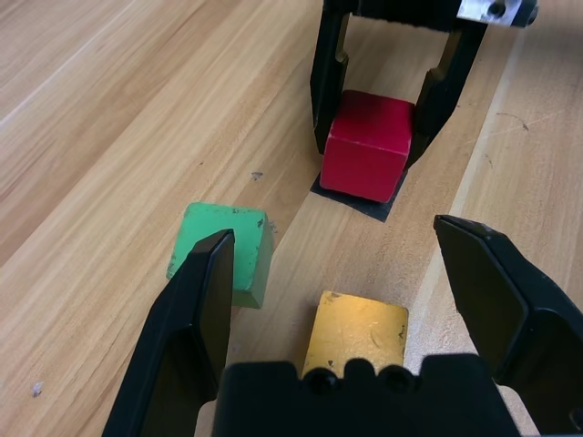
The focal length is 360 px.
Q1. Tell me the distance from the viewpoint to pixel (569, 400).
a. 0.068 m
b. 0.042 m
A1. a

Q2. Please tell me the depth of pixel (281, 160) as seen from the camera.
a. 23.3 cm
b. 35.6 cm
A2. a

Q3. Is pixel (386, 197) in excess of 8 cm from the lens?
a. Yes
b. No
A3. a

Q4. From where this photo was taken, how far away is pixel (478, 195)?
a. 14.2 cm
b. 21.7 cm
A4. b

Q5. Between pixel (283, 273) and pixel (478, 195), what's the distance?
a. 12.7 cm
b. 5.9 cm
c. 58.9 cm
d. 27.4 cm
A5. a

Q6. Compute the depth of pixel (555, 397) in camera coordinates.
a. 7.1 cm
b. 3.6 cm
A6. a

